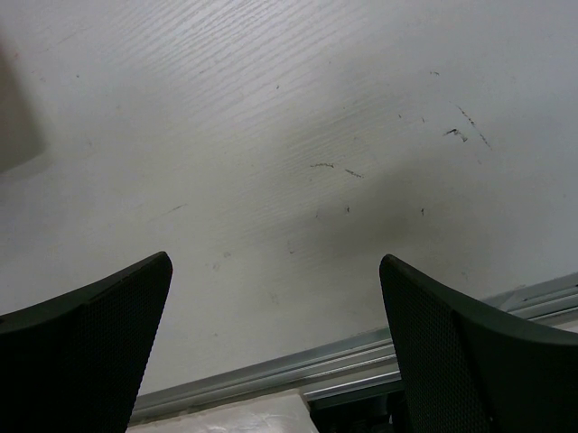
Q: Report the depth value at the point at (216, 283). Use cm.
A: 28.7 cm
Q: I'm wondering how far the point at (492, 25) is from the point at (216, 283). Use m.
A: 0.255 m
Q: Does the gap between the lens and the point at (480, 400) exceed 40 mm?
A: Yes
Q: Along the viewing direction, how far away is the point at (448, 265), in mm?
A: 255 mm
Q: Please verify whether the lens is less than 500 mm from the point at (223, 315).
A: Yes
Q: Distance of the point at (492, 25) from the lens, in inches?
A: 7.9 in
